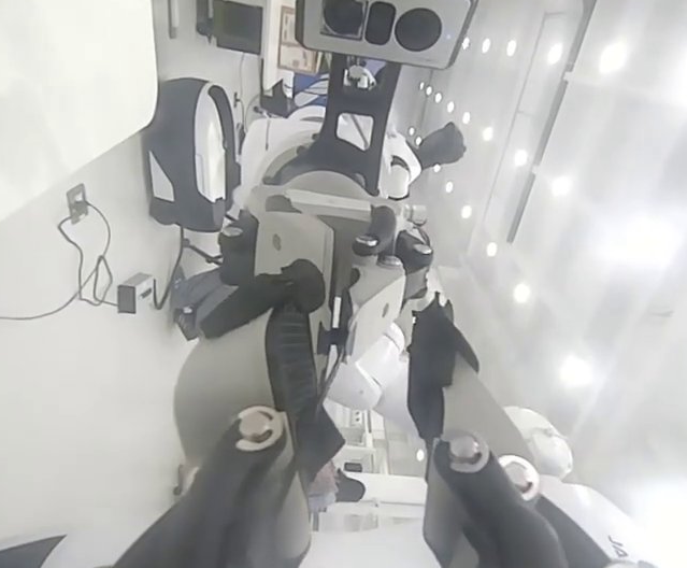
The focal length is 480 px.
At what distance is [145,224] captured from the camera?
2443 millimetres

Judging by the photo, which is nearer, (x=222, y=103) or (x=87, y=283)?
(x=87, y=283)

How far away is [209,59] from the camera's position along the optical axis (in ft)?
10.354

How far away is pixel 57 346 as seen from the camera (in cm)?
174.5

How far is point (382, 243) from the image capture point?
0.622ft

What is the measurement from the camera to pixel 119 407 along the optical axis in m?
2.299

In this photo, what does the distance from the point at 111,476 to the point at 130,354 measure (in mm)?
578

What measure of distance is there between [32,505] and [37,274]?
0.788 meters

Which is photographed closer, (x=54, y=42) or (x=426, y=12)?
(x=426, y=12)

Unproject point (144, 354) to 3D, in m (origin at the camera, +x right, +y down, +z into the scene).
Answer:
(-1.020, 0.391, 2.549)

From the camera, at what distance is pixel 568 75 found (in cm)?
616.0

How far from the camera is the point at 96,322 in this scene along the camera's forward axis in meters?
2.017

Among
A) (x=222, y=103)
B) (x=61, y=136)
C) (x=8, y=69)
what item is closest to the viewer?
(x=8, y=69)

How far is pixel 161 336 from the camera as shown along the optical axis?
110.24 inches

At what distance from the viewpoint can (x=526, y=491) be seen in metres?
0.081

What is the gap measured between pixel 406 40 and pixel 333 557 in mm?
420

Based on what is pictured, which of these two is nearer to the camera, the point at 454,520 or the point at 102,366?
the point at 454,520

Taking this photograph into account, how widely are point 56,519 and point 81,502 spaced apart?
187 millimetres

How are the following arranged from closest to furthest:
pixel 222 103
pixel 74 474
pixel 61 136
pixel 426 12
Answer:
1. pixel 426 12
2. pixel 61 136
3. pixel 74 474
4. pixel 222 103

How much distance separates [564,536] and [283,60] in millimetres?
2238

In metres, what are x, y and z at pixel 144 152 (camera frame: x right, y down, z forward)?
(-0.910, -0.587, 2.387)

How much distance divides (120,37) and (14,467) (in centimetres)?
153.4

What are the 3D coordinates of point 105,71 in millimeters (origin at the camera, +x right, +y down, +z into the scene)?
(-228, -201, 511)
